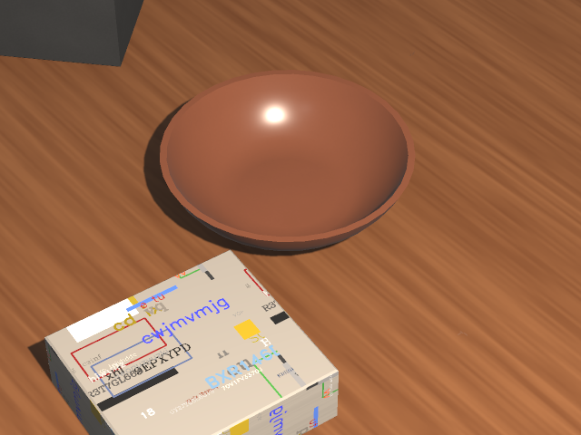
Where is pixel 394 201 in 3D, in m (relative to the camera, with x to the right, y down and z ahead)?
(0.043, -0.007, 0.630)

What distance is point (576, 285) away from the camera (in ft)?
2.085

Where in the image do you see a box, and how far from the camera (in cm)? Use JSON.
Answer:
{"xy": [194, 361], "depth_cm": 56.9}

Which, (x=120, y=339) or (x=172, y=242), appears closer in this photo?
(x=120, y=339)

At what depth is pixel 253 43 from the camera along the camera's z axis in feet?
2.465

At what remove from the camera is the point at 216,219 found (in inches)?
25.57

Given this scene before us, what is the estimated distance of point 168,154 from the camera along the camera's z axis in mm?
652

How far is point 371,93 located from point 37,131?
6.16 inches

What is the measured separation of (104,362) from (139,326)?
0.070 ft

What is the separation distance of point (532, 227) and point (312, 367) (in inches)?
5.68

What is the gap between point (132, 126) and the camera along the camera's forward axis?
70.7 cm

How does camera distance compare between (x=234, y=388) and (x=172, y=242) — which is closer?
(x=234, y=388)

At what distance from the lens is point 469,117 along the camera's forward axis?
0.712 m

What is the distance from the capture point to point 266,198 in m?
0.667

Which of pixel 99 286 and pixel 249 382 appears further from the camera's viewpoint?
pixel 99 286

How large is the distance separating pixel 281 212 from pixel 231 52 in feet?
0.391

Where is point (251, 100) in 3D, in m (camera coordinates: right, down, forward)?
(-0.018, -0.053, 0.689)

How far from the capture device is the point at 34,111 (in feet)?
2.342
